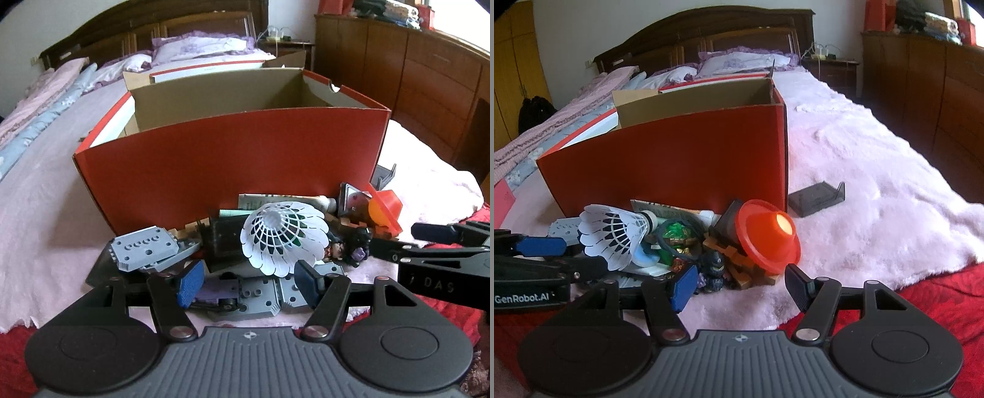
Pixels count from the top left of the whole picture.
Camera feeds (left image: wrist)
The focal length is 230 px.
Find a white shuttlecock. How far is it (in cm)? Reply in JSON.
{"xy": [283, 237], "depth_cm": 19.4}
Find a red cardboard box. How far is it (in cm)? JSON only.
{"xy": [232, 165], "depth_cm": 21.2}
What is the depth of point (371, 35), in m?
1.06
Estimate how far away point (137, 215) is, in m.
0.22
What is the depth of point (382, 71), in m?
1.12
